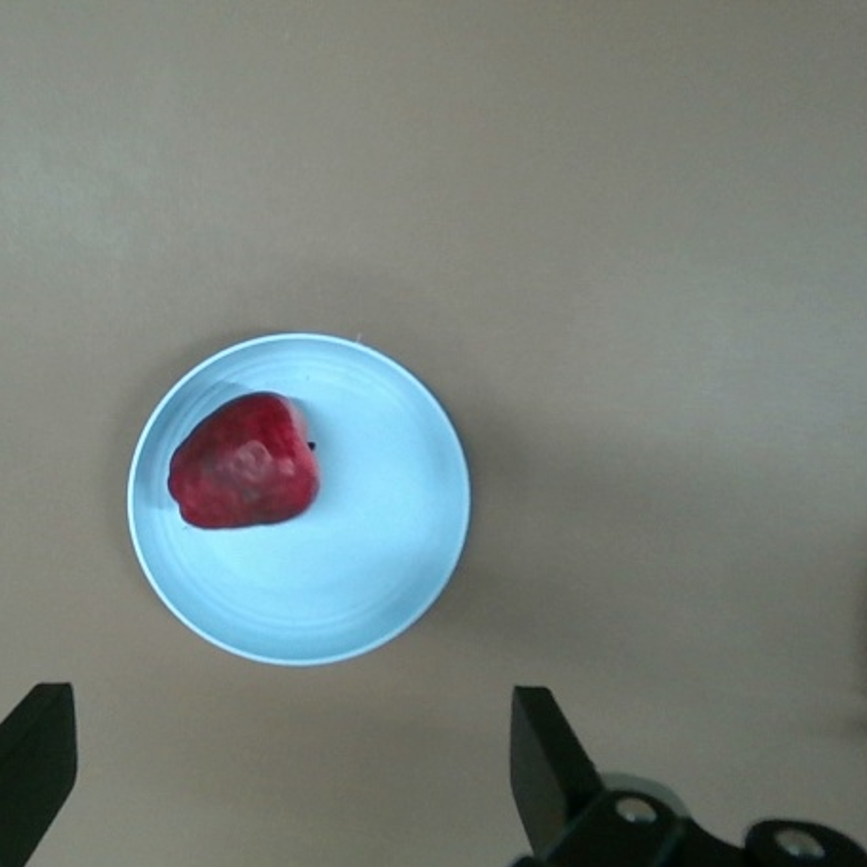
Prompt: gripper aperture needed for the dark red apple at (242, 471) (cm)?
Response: 7.8

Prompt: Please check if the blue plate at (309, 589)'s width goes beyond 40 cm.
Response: Nope

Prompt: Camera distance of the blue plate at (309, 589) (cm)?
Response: 45.3

